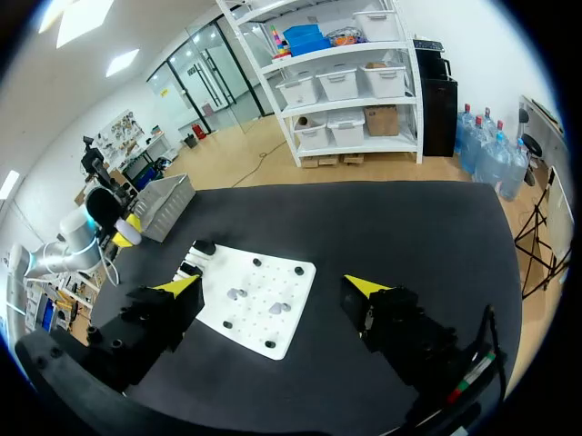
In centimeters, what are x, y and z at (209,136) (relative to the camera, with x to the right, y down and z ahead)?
(-159.2, -172.3, 397.6)

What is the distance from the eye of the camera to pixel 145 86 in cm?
310.1

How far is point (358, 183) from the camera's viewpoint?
0.371 m

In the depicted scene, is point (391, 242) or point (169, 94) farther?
point (169, 94)

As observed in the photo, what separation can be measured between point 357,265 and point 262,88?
3.648 m

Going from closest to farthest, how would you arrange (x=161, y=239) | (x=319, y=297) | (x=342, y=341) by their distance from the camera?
1. (x=342, y=341)
2. (x=319, y=297)
3. (x=161, y=239)

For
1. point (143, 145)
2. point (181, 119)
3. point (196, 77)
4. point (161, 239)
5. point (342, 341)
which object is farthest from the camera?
point (181, 119)

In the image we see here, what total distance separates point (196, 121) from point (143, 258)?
174.93 inches

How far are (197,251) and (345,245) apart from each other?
31.7 cm

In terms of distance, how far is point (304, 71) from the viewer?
4.778 feet

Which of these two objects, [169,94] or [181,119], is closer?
[169,94]

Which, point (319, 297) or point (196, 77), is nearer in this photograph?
point (319, 297)

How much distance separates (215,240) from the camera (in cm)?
42.2

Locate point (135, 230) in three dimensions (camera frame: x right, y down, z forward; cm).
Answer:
(-23.9, 3.1, 25.3)

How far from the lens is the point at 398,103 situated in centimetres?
99.8

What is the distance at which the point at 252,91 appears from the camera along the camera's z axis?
10.070ft

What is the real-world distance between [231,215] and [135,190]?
11.747 feet

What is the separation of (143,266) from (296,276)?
19.09 inches

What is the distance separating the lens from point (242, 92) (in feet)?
10.196

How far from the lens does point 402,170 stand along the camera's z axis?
4.283ft

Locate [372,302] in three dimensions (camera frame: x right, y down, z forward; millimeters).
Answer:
(40, 39, 69)

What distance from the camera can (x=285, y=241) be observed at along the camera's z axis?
34.6cm

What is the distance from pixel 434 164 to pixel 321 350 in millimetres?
1689
